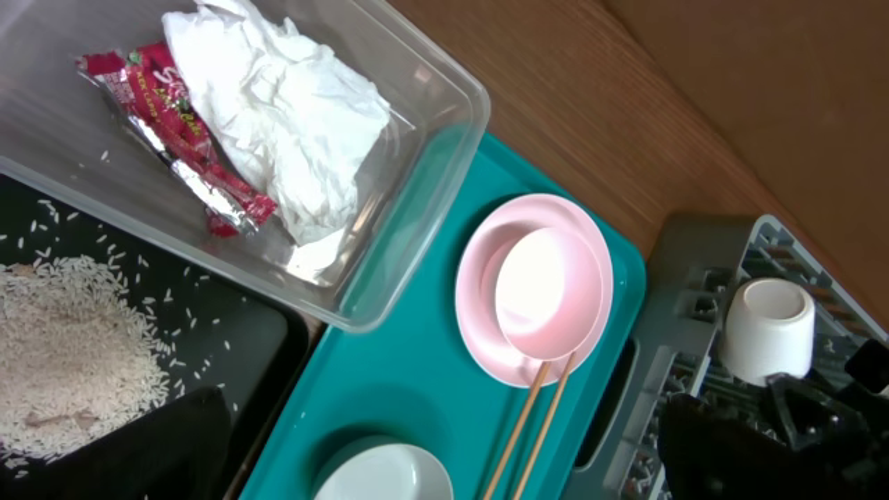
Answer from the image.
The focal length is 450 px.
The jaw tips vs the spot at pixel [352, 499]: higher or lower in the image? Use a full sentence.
In the image, the jaw tips appear higher than the spot at pixel [352, 499].
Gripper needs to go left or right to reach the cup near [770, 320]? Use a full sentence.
Relative to the end effector, the cup near [770, 320] falls on the right.
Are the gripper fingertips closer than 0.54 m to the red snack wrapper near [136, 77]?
Yep.
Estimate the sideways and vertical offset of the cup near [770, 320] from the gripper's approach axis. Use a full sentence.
The gripper should go 0.305 m to the right and 0.171 m down.
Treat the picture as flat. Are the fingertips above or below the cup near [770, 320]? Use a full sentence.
In the picture, the fingertips are below the cup near [770, 320].
